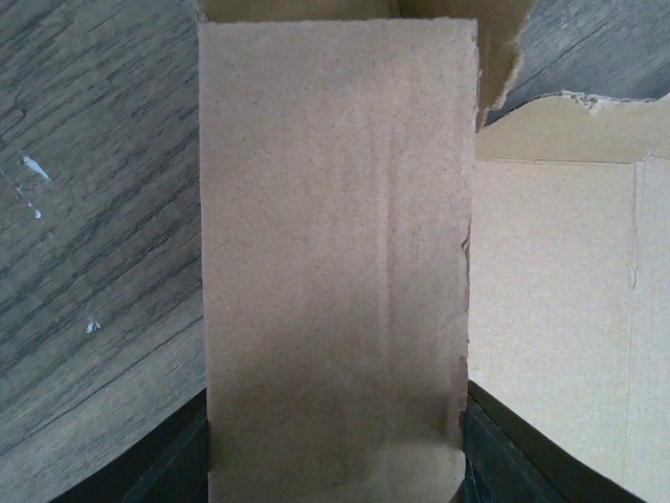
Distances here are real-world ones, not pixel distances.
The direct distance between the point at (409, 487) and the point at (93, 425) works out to 6 in.
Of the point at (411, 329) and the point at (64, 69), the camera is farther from the point at (64, 69).
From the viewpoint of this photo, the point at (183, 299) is 6 in away.
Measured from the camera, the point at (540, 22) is 7 in away.
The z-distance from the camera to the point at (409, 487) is 3 in.
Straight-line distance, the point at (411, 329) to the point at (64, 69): 6 in.
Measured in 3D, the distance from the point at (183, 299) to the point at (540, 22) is 7 in.
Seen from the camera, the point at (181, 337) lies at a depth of 6 in.
